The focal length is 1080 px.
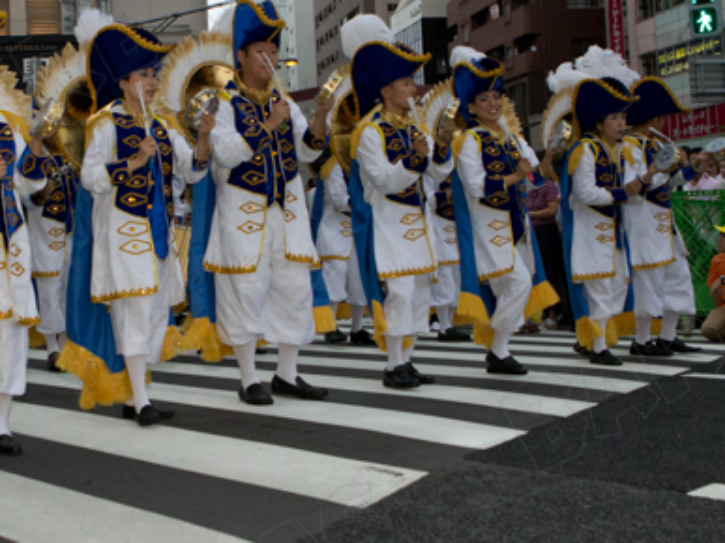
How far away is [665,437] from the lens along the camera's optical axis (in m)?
4.92

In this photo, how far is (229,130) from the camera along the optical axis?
600 centimetres

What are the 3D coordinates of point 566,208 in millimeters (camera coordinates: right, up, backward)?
(1401, 457, -8007)

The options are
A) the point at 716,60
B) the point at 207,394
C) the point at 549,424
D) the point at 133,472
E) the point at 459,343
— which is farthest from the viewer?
the point at 716,60

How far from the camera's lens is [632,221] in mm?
7977

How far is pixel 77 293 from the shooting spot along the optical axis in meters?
5.81

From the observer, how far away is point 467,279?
24.0ft

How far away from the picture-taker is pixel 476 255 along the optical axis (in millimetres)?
7146

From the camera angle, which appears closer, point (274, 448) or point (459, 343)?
point (274, 448)

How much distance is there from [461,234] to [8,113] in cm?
320

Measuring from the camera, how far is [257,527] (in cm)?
359

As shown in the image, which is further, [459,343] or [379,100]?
[459,343]

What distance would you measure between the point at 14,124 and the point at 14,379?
50.4 inches

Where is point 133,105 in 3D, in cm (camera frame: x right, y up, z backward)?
(-122, 89, -569)

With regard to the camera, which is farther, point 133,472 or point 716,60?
point 716,60

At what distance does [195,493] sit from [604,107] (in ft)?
15.9

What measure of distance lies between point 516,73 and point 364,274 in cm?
5198

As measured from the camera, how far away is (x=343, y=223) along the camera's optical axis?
30.0ft

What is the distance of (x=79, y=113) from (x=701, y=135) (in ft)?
133

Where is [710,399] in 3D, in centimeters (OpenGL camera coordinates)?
(171, -63, -593)

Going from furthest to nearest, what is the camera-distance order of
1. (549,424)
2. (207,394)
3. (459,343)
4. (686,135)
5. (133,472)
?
(686,135)
(459,343)
(207,394)
(549,424)
(133,472)

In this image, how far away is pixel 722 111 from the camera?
140 ft

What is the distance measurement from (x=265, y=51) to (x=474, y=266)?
2014 millimetres
